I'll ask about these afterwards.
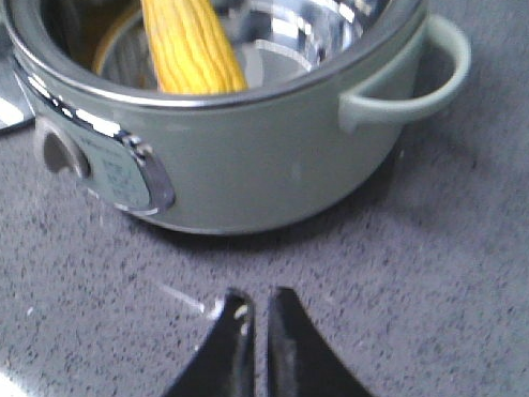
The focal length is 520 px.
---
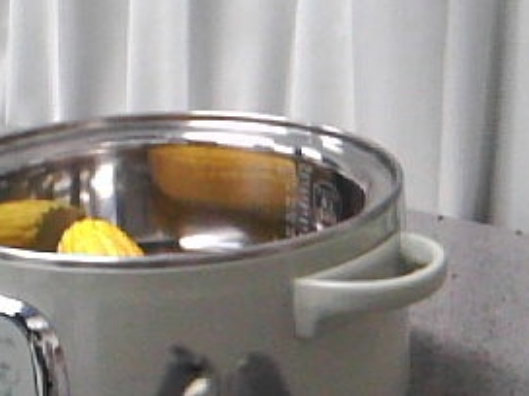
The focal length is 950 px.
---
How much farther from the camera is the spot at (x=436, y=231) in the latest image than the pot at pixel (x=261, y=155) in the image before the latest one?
522 millimeters
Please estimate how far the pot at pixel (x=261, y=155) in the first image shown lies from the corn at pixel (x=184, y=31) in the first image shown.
97 millimeters
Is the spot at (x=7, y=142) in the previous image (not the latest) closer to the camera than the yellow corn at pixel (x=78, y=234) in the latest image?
Yes
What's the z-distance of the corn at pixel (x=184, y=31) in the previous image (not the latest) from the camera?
293 millimeters
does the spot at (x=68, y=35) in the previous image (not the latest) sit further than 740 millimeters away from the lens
No
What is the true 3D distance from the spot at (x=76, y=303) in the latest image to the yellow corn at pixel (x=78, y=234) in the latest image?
151 millimeters
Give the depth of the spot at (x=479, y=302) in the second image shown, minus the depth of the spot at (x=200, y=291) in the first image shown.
324 millimeters
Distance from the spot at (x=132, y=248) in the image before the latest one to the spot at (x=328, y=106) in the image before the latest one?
170 millimeters
